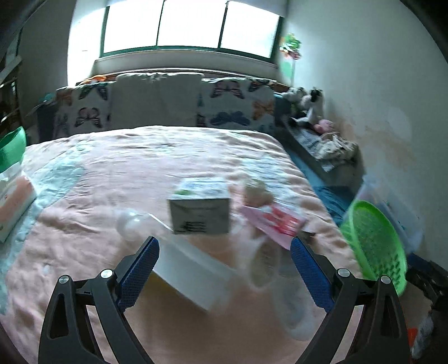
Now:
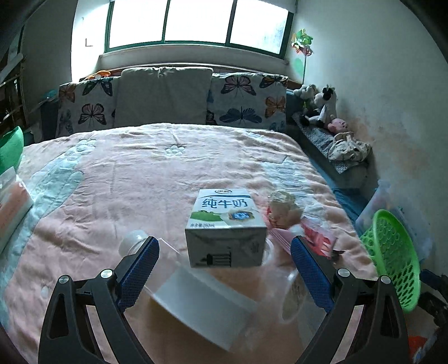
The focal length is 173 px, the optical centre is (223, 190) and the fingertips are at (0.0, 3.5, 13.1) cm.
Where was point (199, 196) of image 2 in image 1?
[182, 182]
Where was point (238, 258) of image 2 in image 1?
[210, 225]
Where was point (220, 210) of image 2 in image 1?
[197, 189]
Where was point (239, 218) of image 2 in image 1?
[211, 193]
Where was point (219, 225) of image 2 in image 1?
[194, 197]
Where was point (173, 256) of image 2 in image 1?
[161, 234]
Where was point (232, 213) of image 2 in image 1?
[206, 191]
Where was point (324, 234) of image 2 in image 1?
[293, 215]
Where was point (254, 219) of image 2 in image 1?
[222, 194]
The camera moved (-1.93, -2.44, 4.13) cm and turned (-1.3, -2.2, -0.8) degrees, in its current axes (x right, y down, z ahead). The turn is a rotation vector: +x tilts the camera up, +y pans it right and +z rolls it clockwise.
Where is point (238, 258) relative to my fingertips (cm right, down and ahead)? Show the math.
Match in image 1: (210, 225)
Lens distortion: too large to triangulate
Estimated depth ≈ 13.7 cm
Right of the camera ≈ 1.3 cm
Down from the camera ≈ 5.7 cm
Offset = (right, down, depth) - fingertips = (1.3, 5.7, 13.7) - (0.0, 3.5, 13.1) = (1.3, 2.2, 0.6) cm
Between the fingers? no
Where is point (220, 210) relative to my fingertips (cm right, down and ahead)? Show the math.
Match in image 1: (197, 189)
Lens distortion: small
Without the rotation = (197, 189) rotated by (1.3, 2.2, 0.8) degrees = (204, 185)
Disparity in y = 185 - 210 = -25 px
Pixels from centre = 185 - 190 = -5 px
Depth = (focal length * move down - pixels from centre * move ahead) / disparity = (173 * (-2.44) - (-5) * 4.13) / (-25) = (-422.12 - (-20.65)) / (-25) = -401.47 / (-25) = 16.1 cm
Right of the camera = (x - centre x) * depth / focal length = (220 - 223) * 16.1 / 173 = -0.3 cm
Down from the camera = (y - centre y) * depth / focal length = (210 - 190) * 16.1 / 173 = 1.9 cm
Offset = (right, down, depth) - fingertips = (-0.3, 1.9, 16.1) - (0.0, 3.5, 13.1) = (-0.3, -1.6, 3.0) cm
Between the fingers? no
